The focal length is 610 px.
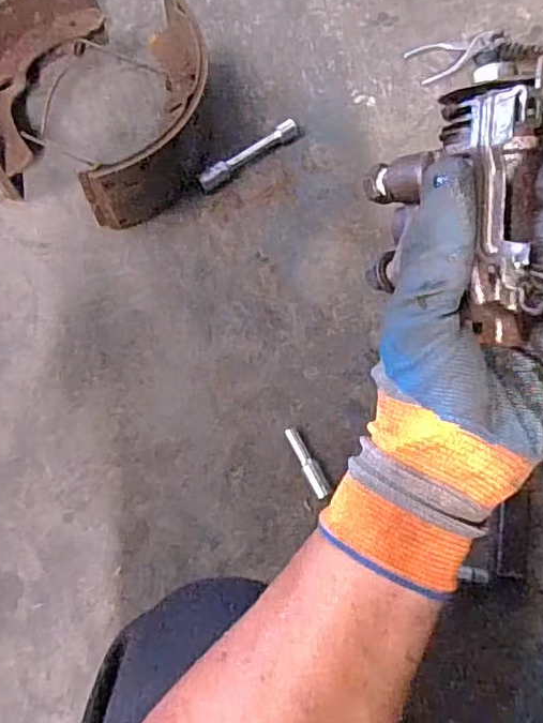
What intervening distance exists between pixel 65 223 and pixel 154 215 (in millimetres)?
120

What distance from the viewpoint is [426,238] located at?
23.6 centimetres

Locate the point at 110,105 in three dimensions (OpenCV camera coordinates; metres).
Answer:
(-0.211, -0.337, 0.771)

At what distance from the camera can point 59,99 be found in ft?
2.497

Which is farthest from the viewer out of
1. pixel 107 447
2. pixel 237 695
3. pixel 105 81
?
pixel 105 81

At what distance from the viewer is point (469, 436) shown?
0.809 ft

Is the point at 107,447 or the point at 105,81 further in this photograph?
the point at 105,81

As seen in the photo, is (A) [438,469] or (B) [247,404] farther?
(B) [247,404]

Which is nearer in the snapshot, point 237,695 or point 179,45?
point 237,695

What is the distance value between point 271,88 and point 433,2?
284 millimetres

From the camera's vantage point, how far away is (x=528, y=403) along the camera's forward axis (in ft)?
0.851

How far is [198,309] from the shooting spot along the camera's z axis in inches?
28.09

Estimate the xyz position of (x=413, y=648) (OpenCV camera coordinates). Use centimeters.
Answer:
(5.7, 11.4, 25.6)

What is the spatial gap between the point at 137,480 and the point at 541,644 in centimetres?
45.2

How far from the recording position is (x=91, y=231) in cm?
73.0

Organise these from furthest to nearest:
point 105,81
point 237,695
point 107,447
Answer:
point 105,81 → point 107,447 → point 237,695

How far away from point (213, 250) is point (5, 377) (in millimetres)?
280

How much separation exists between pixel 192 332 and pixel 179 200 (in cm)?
16.8

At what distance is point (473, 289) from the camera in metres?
0.261

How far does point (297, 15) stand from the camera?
32.87 inches

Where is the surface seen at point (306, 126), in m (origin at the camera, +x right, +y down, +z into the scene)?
(0.047, -0.314, 0.794)

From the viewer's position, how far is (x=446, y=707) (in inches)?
25.48

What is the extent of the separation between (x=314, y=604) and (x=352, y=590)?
16mm
